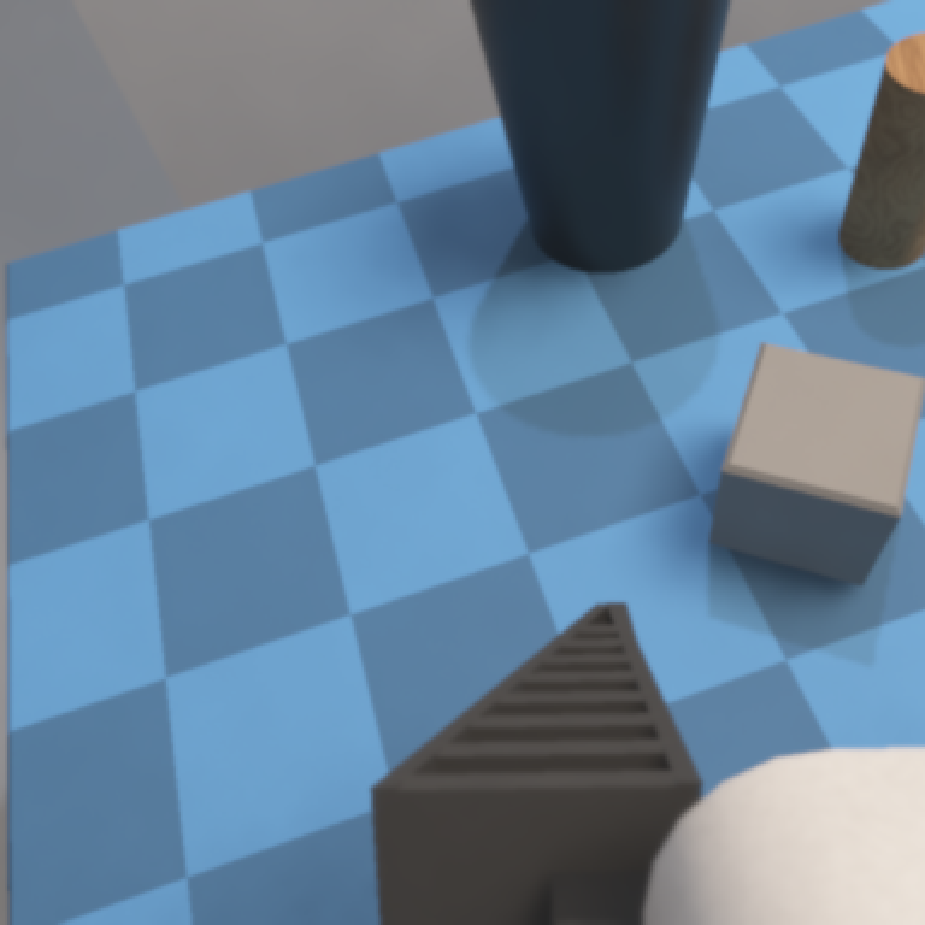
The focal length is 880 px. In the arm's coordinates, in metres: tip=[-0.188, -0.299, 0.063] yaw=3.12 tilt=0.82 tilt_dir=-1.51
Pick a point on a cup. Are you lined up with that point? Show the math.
Cup: at (603, 119)
Where the gripper would land if it went straight down: (827, 751)
Offset right in the picture ≈ -0.037 m
Offset up in the picture ≈ 0.132 m
Picture right, in the arm's axes = (cos(yaw), sin(yaw)) = (cos(3.12), sin(3.12)) = (-1.000, 0.022)
Picture up, in the arm's axes = (-sin(yaw), cos(yaw)) = (-0.022, -1.000)
Move = offset right · picture right + offset up · picture up = -0.037 · (-1.000, 0.022) + 0.132 · (-0.022, -1.000) = (0.034, -0.133) m
Target = tip + move = (-0.188, -0.299) + (0.034, -0.133) = (-0.154, -0.432) m
Length of the move = √(0.034² + (-0.133)²) = 0.137 m
Lined up (within 0.02 m)? 0.137 ≥ 0.02, so no
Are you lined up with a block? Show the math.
Block: at (817, 463)
Where the gripper would land if it went straight down: (827, 751)
Offset right in the picture ≈ 0.001 m
Offset up in the picture ≈ 0.048 m
Picture right, in the arm's axes = (cos(yaw), sin(yaw)) = (cos(3.12), sin(3.12)) = (-1.000, 0.022)
Picture up, in the arm's axes = (-sin(yaw), cos(yaw)) = (-0.022, -1.000)
Move = offset right · picture right + offset up · picture up = 0.001 · (-1.000, 0.022) + 0.048 · (-0.022, -1.000) = (-0.002, -0.048) m
Target = tip + move = (-0.188, -0.299) + (-0.002, -0.048) = (-0.190, -0.347) m
Length of the move = √((-0.002)² + (-0.048)²) = 0.048 m
Lined up (within 0.02 m)? 0.048 ≥ 0.02, so no
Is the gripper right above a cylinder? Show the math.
Cylinder: at (914, 145)
Where the gripper would land if it went straight down: (827, 751)
Offset right in the picture ≈ 0.038 m
Offset up in the picture ≈ 0.132 m
Picture right, in the arm's axes = (cos(yaw), sin(yaw)) = (cos(3.12), sin(3.12)) = (-1.000, 0.022)
Picture up, in the arm's axes = (-sin(yaw), cos(yaw)) = (-0.022, -1.000)
Move = offset right · picture right + offset up · picture up = 0.038 · (-1.000, 0.022) + 0.132 · (-0.022, -1.000) = (-0.041, -0.131) m
Target = tip + move = (-0.188, -0.299) + (-0.041, -0.131) = (-0.229, -0.430) m
Length of the move = √((-0.041)² + (-0.131)²) = 0.137 m
Lined up (within 0.02 m)? 0.137 ≥ 0.02, so no
